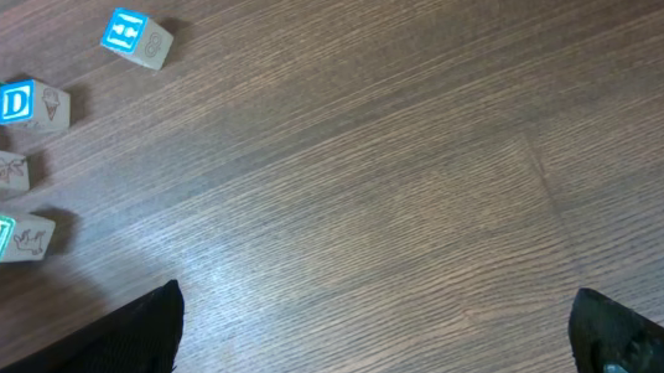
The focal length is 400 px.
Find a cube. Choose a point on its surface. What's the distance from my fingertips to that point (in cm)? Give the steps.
Where the fingertips would meet: at (375, 307), depth ≈ 9.5 cm
Cube: at (136, 37), depth ≈ 28.5 cm
Forward = object depth - fingertip depth = 28.5 - 9.5 = 19.0 cm
Right of the fingertips ≈ -17.1 cm
Down from the fingertips ≈ -12.2 cm
Total distance = √(forward² + right² + down²) = √(19.0² + (-17.1)² + (-12.2)²) = 28.3 cm
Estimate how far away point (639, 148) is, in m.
0.25
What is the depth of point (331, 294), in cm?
25.9
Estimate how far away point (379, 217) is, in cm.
26.4
